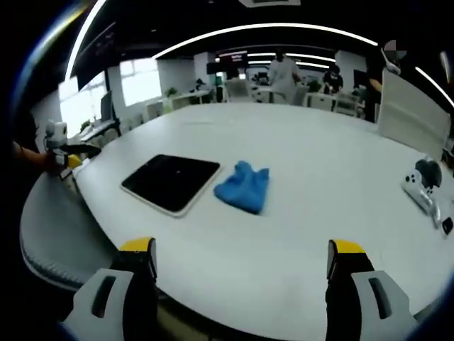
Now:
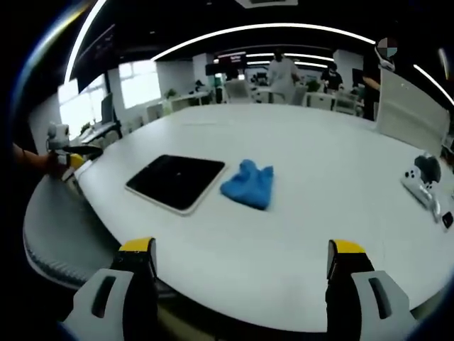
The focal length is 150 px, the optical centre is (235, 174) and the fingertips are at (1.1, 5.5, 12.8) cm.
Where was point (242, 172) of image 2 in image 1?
[237, 174]
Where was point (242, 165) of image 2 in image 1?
[238, 166]
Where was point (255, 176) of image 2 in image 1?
[250, 179]
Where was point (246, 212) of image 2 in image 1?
[240, 215]
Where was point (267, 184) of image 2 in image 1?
[262, 187]
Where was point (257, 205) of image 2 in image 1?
[250, 209]
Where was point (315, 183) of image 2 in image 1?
[312, 186]
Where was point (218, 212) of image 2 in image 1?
[211, 214]
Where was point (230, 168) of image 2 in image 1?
[225, 169]
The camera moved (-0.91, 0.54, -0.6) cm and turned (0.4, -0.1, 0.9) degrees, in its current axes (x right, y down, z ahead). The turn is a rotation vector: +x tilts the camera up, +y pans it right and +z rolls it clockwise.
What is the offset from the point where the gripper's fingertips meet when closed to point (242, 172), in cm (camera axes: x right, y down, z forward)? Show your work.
In image 1: (237, 174)
Lens distortion: small
Corrected for the turn = (237, 174) rotated by (-0.4, 0.1, -0.9) degrees = (237, 175)
Parallax in x = 237 - 242 = -5 px, too small to triangulate
Depth by eye ≈ 29.2 cm
Right of the camera ≈ 1.6 cm
Down from the camera ≈ -0.2 cm
Offset = (right, down, depth) - fingertips = (1.6, -0.2, 29.2) - (1.1, 5.5, 12.8) = (0.5, -5.7, 16.4) cm
Between the fingers? no
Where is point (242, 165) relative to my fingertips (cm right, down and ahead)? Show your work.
In image 1: (238, 166)
Lens distortion: small
Corrected for the turn = (238, 166) rotated by (-0.4, 0.1, -0.9) degrees = (238, 167)
Parallax in x = 238 - 242 = -4 px, too small to triangulate
Depth by eye ≈ 30.4 cm
Right of the camera ≈ 1.6 cm
Down from the camera ≈ -1.8 cm
Offset = (right, down, depth) - fingertips = (1.6, -1.8, 30.4) - (1.1, 5.5, 12.8) = (0.5, -7.3, 17.6) cm
Between the fingers? no
